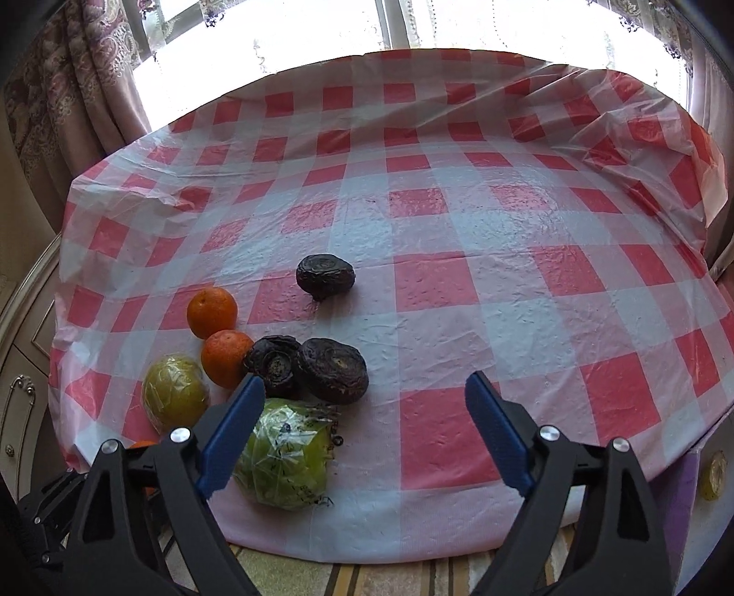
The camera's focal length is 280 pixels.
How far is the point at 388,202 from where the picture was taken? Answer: About 278 mm
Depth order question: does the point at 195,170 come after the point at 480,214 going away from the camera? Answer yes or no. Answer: Yes
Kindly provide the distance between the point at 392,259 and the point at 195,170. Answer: About 419 mm
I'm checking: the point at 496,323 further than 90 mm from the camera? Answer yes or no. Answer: Yes
